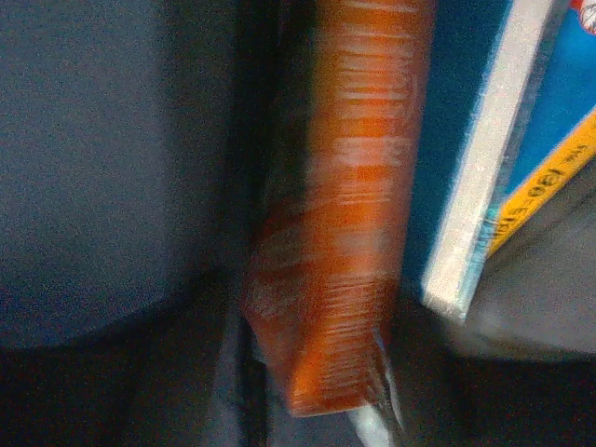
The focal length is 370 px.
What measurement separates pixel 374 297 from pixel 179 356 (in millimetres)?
52

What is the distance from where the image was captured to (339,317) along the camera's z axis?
0.094 m

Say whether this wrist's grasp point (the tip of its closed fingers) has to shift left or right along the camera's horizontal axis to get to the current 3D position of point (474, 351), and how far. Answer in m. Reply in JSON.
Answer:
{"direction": "right", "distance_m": 0.032}

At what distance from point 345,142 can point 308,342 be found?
5.1 centimetres

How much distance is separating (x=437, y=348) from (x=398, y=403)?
46mm

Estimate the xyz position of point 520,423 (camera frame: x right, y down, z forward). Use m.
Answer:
(0.033, 0.030, 0.056)

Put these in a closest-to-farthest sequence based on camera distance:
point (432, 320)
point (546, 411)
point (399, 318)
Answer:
point (546, 411), point (432, 320), point (399, 318)

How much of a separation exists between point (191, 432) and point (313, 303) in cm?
5.2

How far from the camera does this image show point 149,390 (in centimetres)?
7.5

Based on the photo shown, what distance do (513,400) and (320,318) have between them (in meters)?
0.047

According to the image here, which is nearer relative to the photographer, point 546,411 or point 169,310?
point 546,411

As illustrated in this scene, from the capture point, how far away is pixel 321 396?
10.2 centimetres

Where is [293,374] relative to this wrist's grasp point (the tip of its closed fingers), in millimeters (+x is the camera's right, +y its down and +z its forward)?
(-2, 21, -51)

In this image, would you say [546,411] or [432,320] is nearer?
[546,411]

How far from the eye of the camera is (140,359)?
0.070 metres

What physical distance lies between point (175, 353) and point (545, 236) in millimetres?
145

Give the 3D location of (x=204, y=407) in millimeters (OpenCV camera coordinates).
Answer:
(-32, 55, 113)

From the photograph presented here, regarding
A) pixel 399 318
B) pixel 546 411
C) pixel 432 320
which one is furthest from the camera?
pixel 399 318

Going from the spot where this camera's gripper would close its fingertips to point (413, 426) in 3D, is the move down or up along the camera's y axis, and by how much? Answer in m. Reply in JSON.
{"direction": "down", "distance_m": 0.037}

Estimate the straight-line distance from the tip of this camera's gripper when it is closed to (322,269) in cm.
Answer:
6.0

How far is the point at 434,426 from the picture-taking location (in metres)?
0.084

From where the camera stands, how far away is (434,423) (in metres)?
0.084

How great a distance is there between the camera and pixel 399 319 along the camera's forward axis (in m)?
0.109

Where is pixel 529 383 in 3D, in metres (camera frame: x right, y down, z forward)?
(0.031, 0.021, 0.050)

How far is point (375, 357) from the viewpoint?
103mm

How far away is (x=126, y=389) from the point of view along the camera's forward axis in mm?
65
